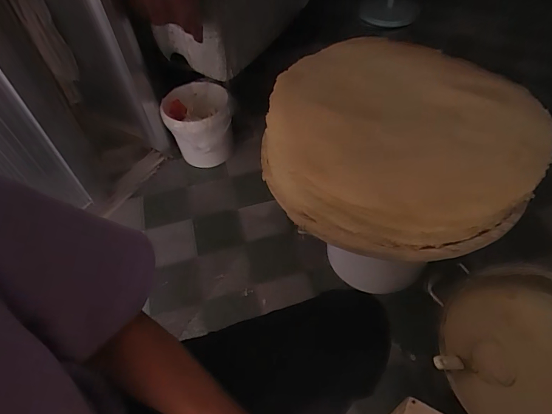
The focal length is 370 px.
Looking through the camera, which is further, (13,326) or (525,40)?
(525,40)

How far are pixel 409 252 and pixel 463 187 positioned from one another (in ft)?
0.425

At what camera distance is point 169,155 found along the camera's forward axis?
1333 millimetres

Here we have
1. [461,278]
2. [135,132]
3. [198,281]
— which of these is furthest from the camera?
[135,132]

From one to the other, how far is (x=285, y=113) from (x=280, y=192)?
0.144m

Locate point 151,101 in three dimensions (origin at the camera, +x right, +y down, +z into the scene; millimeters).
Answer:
(-380, -322, 1150)

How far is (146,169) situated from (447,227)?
105.9cm

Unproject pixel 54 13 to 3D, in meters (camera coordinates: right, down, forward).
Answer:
(-0.627, -0.549, 1.073)

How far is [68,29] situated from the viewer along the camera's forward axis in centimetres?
108.9

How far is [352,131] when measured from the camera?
658mm

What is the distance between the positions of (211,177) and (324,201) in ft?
2.431

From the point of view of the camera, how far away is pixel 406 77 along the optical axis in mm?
704

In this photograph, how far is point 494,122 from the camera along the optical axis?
64.6cm

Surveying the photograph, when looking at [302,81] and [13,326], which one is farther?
[302,81]

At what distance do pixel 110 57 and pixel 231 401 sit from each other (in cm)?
103.8

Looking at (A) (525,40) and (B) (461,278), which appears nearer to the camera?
(B) (461,278)

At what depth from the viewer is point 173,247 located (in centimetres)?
109.0

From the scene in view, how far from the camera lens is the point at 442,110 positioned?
2.203 ft

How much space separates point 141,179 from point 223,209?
0.334m

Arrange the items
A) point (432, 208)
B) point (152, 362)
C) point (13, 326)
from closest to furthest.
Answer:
1. point (13, 326)
2. point (152, 362)
3. point (432, 208)

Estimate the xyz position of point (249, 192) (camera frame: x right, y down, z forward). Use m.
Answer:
(-0.084, -0.045, 1.184)

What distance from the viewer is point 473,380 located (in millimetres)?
714

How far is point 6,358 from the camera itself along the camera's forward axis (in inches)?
7.81
